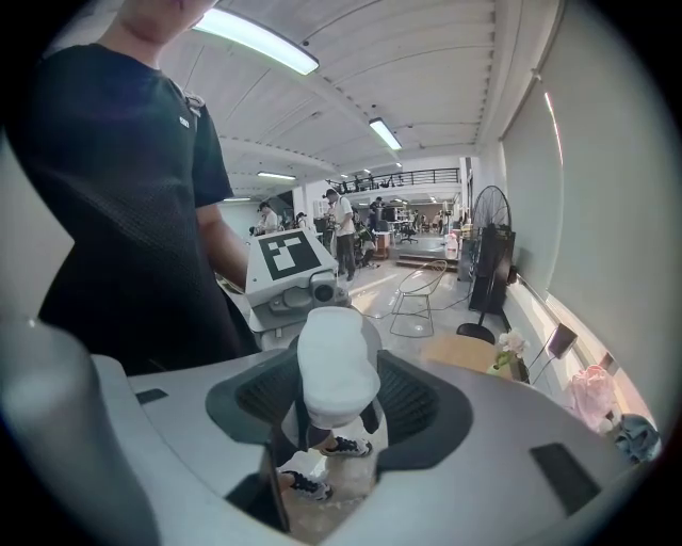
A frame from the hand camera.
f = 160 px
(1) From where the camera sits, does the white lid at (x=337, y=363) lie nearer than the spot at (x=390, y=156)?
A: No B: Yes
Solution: B
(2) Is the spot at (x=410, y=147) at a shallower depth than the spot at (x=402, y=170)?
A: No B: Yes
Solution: B
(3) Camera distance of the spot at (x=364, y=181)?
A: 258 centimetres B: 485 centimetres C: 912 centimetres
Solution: B
